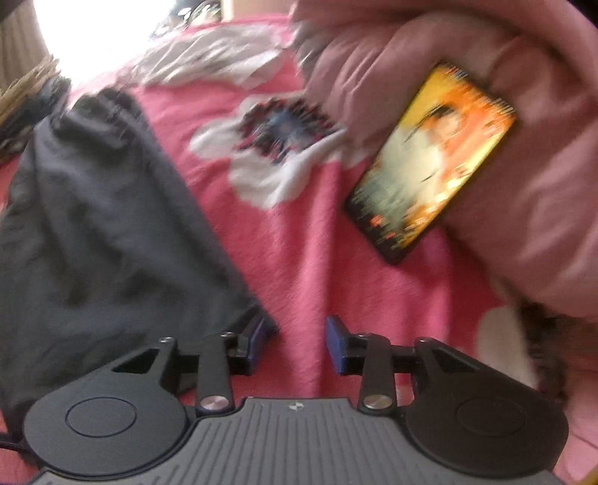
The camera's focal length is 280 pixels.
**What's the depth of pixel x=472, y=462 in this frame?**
0.034 meters

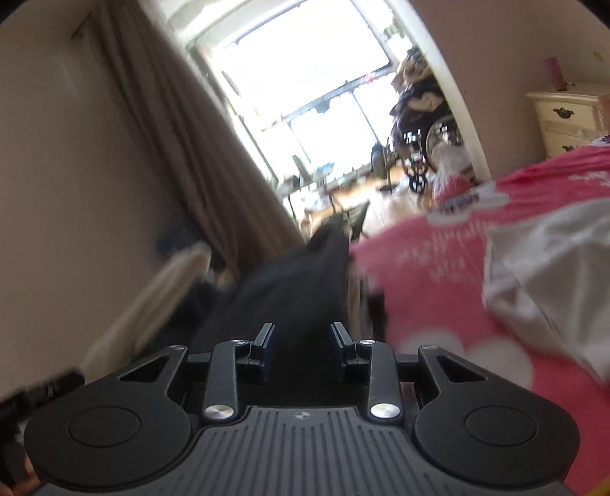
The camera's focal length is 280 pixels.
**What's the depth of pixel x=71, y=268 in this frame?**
0.995 meters

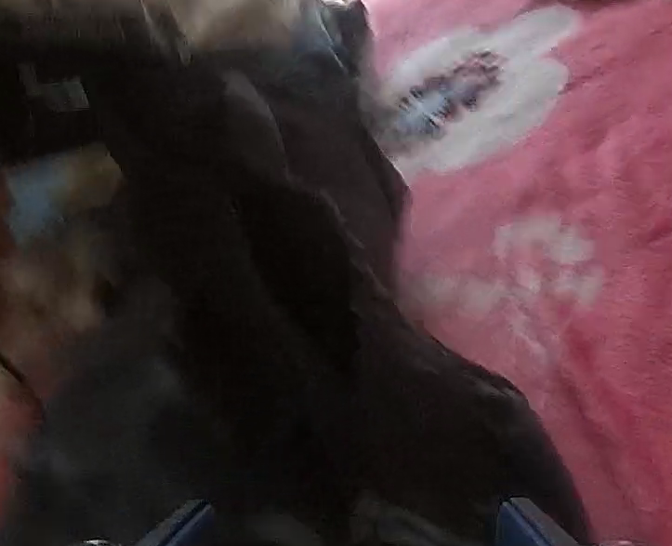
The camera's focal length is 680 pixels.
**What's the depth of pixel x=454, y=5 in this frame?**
0.638 meters

